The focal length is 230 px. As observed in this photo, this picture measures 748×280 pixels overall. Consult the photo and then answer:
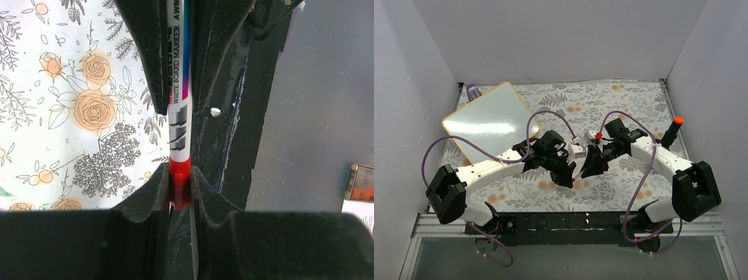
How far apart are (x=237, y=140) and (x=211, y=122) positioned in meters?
0.05

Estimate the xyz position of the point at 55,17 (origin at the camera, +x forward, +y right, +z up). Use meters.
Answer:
(0.205, -0.115, 0.113)

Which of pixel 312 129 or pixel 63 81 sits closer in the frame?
pixel 63 81

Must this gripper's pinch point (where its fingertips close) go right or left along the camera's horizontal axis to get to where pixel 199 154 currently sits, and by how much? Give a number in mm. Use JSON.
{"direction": "right", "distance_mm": 23}

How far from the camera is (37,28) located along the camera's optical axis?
0.20m

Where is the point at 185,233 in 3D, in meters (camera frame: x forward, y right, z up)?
(0.299, 0.004, -0.120)

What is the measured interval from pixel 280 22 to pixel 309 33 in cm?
7.3

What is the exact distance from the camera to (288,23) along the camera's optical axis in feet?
1.11

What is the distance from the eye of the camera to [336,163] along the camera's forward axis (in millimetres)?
440

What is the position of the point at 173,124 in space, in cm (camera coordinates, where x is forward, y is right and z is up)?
(9.9, -0.4, 0.8)

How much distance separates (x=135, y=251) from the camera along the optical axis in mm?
54

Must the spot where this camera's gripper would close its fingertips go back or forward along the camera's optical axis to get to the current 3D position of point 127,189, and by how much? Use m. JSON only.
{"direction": "forward", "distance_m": 0.105}

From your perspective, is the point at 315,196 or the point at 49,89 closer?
the point at 49,89

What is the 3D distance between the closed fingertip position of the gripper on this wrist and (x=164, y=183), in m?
0.04

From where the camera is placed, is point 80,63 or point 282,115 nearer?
point 80,63

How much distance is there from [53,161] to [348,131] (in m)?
0.51

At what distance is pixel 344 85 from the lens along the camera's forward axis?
1.388 ft

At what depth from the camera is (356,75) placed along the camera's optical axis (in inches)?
17.19

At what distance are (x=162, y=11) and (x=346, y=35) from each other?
48.1 cm

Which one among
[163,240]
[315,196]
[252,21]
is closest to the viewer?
[163,240]

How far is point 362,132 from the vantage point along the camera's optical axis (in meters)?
0.47

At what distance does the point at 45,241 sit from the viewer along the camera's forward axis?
3.2 cm

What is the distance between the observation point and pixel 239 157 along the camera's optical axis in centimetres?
32.4

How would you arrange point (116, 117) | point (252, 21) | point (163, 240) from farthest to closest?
1. point (252, 21)
2. point (116, 117)
3. point (163, 240)

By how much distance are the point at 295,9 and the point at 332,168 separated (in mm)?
294

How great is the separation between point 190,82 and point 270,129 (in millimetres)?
291

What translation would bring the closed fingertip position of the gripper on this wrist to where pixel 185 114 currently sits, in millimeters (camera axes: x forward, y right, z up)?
(-53, 3, 30)
